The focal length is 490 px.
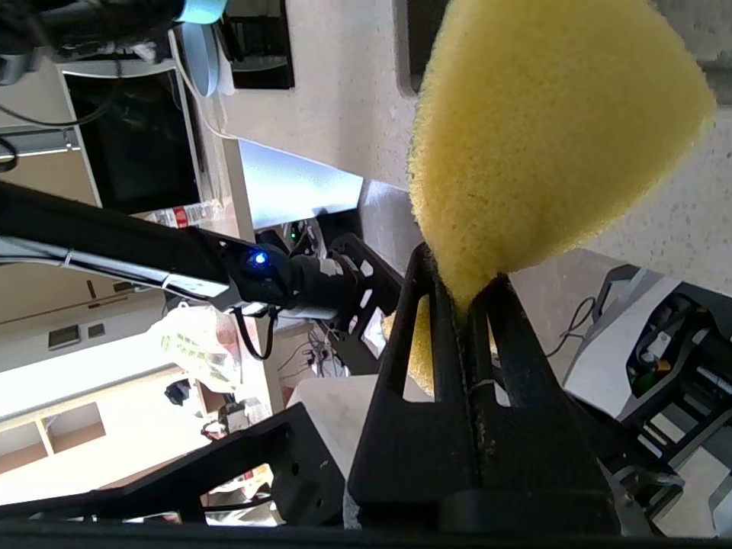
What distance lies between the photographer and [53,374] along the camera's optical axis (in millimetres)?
3117

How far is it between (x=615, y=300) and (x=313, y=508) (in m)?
0.98

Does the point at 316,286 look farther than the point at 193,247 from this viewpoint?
Yes

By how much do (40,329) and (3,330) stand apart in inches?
7.52

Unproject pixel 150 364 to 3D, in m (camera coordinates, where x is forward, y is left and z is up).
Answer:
(3.432, 1.446, -0.605)

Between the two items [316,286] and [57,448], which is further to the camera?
[57,448]

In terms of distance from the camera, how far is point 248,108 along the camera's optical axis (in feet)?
3.22

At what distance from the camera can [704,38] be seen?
26.6cm

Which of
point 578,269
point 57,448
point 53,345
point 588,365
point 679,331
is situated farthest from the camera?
point 57,448

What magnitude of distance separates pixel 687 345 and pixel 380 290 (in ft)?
2.31

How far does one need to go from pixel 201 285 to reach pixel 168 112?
97.2cm

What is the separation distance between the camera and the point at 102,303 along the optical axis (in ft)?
11.15

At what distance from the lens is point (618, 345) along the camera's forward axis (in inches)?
42.54

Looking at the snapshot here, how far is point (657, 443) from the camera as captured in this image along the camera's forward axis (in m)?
0.84

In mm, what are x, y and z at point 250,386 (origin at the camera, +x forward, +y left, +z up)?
(1741, 397, -387)

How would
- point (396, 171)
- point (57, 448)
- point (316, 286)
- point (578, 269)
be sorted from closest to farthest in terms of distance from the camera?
1. point (396, 171)
2. point (316, 286)
3. point (578, 269)
4. point (57, 448)

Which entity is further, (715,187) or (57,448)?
(57,448)

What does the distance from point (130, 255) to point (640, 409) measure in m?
0.91

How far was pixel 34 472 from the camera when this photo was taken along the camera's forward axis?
466.2 cm

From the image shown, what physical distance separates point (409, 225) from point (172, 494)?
192.8 cm

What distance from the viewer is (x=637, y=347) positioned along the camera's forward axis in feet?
3.40

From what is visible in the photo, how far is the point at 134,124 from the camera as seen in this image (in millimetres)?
1327

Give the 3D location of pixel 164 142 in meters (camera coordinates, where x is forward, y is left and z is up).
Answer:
(1.394, 0.551, 0.362)
